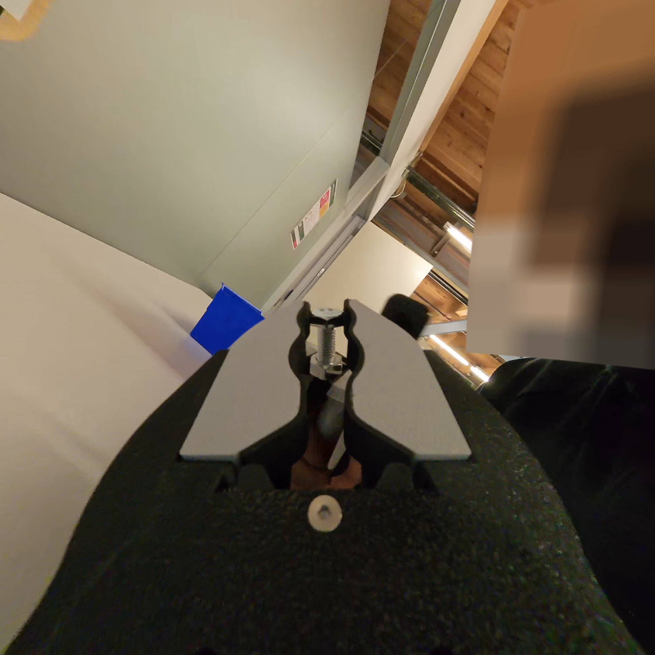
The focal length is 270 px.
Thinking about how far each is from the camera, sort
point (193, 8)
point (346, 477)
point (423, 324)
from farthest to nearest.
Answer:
point (193, 8) > point (423, 324) > point (346, 477)

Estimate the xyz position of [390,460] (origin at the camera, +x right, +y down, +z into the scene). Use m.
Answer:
(0.015, 0.032, 0.066)

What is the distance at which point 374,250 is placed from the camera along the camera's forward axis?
10.247ft

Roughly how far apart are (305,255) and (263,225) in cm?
98.8

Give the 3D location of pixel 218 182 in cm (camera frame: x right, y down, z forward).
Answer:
(-31.0, -41.4, 78.4)

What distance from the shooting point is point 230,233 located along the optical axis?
3.342 feet

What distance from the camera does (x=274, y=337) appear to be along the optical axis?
101 mm

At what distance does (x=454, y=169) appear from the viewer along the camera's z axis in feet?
10.442

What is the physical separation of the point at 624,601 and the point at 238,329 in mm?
455

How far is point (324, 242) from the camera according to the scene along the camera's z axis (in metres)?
2.189

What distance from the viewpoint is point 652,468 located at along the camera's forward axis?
195 mm

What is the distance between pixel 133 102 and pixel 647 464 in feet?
2.594

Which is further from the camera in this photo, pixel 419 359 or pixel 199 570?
pixel 419 359

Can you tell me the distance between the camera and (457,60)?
177.1 cm

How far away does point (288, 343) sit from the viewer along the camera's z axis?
0.098 metres

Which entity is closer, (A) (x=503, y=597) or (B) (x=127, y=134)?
(A) (x=503, y=597)

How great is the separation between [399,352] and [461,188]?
156.89 inches

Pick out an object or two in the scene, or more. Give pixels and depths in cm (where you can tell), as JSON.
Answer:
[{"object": "hex nut", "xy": [328, 365], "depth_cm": 15.3}, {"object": "striped sticker", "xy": [314, 218]}]
